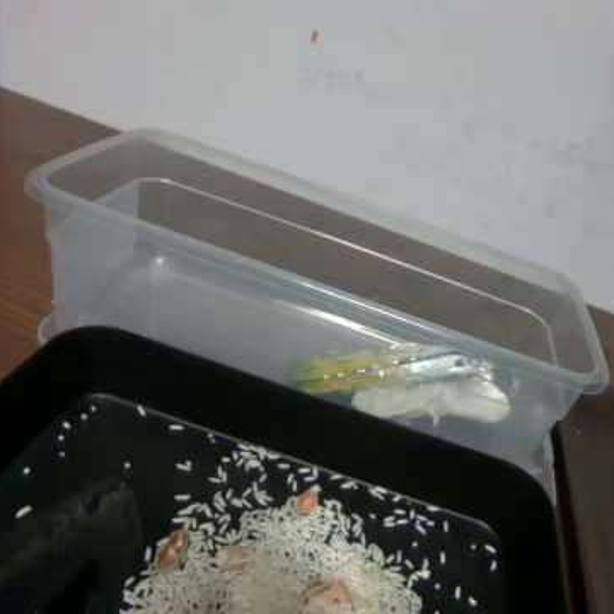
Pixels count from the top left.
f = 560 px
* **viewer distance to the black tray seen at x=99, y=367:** 29.1 centimetres
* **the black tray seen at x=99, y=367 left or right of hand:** left
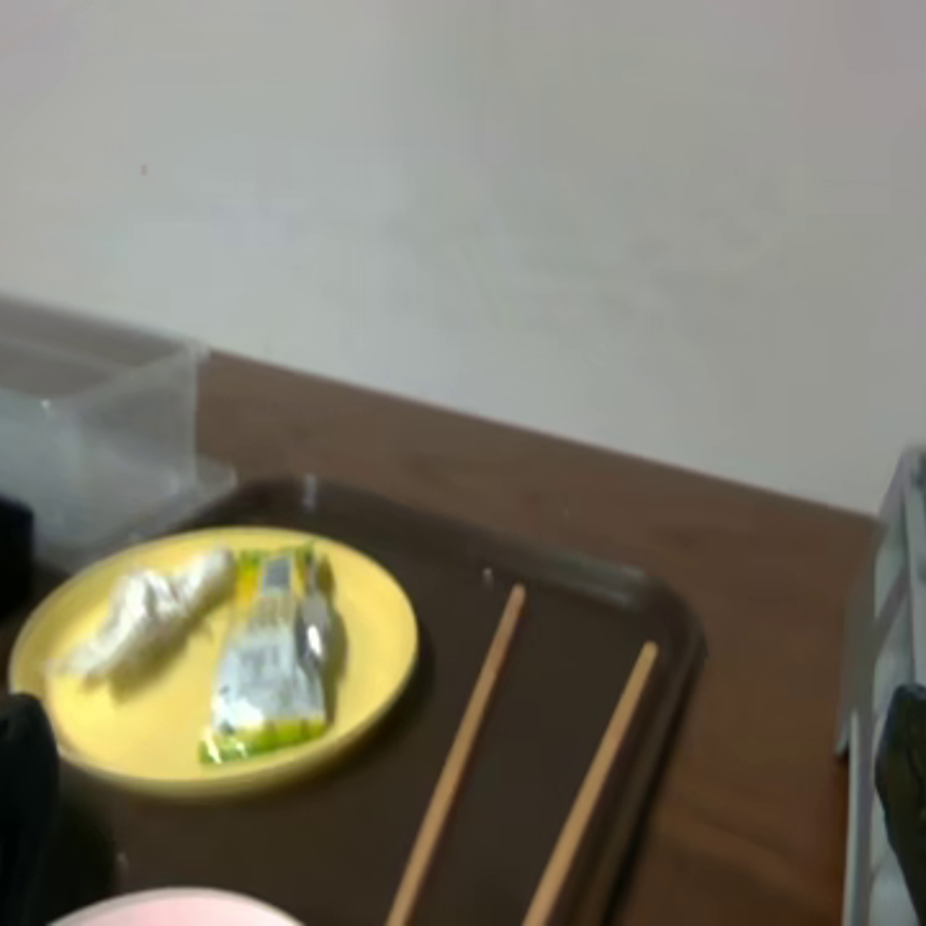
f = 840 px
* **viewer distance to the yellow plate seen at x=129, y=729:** 36.4 centimetres
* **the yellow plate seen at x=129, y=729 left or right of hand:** left
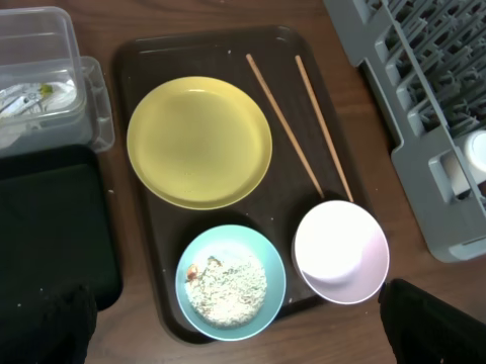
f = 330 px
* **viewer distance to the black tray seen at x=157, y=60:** 46.6 centimetres
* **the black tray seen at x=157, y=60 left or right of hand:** left
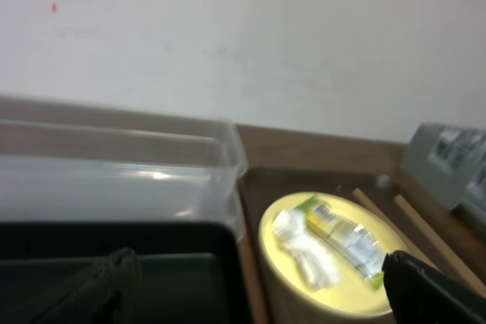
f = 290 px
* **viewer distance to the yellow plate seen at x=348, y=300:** 30.4 centimetres
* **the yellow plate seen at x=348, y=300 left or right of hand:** right
